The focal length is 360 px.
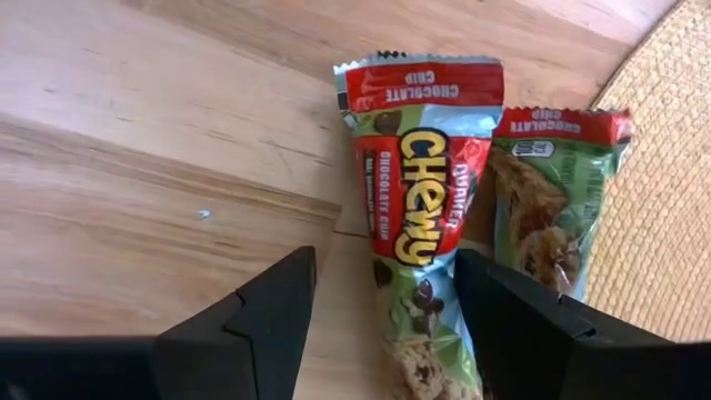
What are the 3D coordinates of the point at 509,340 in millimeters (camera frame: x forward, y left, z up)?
(75, -31, -29)

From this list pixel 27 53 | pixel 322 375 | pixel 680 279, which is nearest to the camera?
pixel 27 53

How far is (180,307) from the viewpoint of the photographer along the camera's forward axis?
103 millimetres

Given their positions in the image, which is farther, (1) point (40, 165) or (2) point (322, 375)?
(2) point (322, 375)

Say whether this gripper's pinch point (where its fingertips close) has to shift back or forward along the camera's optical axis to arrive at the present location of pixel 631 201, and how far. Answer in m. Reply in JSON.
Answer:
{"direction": "forward", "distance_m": 0.032}

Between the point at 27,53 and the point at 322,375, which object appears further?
the point at 322,375

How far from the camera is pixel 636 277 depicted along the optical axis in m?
0.154

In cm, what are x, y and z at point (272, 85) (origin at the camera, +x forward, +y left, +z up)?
(9.5, 2.3, 3.1)

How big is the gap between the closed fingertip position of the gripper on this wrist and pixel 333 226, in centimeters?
2.1

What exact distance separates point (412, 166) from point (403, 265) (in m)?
0.025

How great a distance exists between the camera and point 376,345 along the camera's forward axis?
125 mm

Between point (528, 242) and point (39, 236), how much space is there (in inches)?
5.01

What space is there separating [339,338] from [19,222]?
0.093 m

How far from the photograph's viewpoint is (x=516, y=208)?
103mm

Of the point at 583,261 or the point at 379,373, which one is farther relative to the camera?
the point at 379,373

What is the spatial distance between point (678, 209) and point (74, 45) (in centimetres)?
21.6

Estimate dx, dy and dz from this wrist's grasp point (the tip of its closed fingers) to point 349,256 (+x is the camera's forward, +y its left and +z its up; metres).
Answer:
(0.005, 0.013, 0.002)

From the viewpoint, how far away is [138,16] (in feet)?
0.273

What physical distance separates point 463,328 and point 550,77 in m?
0.086

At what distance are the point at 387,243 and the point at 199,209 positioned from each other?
5.2 centimetres

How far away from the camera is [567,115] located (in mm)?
96

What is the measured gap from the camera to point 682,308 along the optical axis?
6.71 inches

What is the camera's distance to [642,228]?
0.147m

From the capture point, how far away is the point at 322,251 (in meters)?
0.111

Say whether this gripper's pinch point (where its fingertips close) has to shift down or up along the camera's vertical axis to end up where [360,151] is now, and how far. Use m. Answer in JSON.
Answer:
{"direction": "up", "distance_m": 0.032}

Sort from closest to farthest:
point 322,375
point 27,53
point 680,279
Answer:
point 27,53
point 322,375
point 680,279

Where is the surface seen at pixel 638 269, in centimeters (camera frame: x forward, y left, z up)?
(15.3, -12.1, -2.9)
